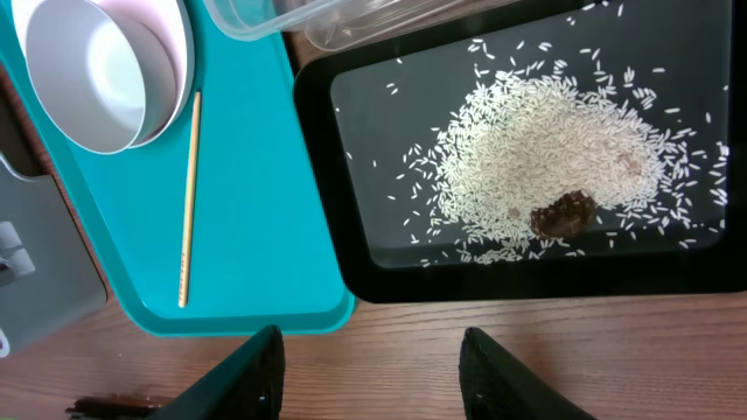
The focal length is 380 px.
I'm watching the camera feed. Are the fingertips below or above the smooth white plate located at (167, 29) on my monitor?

The fingertips appear below the smooth white plate located at (167, 29) in the photo.

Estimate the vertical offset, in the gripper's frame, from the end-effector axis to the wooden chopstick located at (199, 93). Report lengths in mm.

The gripper's vertical error to the wooden chopstick located at (199, 93), expressed in its own frame, is 26 millimeters up.

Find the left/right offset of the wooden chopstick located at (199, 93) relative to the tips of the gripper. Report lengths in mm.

Roughly 150 millimeters to the left for the wooden chopstick located at (199, 93).

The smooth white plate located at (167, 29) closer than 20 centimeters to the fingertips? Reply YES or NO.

NO

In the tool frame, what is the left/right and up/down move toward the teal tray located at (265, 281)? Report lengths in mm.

To center the teal tray located at (265, 281) on the tool axis, the gripper moves 106 millimeters to the left and 152 millimeters down.

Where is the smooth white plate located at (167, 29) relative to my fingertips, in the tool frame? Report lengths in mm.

In gripper coordinates, the offset from the fingertips to the smooth white plate located at (167, 29) is 167 millimeters to the left, 77 millimeters up and 266 millimeters forward.

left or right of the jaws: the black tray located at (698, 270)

Right, no doubt.

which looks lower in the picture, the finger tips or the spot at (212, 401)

In the picture, the spot at (212, 401) appears lower than the finger tips.

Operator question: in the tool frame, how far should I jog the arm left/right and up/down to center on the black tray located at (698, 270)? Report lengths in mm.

The in-plane displacement from the gripper axis to the black tray located at (698, 270) amounts to 213 millimeters to the right and 67 millimeters down.

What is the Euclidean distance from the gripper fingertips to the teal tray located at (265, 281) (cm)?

It measures 30.3 centimeters.

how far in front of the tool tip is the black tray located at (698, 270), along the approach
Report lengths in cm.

13.5 centimeters along the approach axis.

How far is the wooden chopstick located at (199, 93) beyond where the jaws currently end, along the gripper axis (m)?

About 0.264 meters, forward only.

